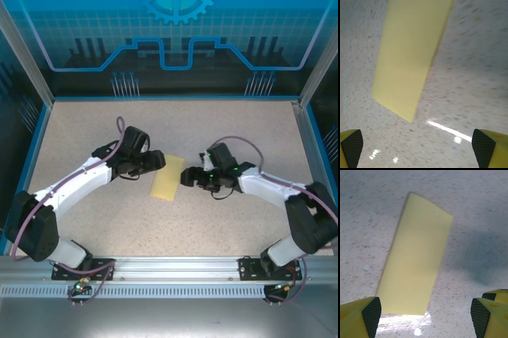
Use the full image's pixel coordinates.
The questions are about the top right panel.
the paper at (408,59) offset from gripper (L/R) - 11 millimetres to the left
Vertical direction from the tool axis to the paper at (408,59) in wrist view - up
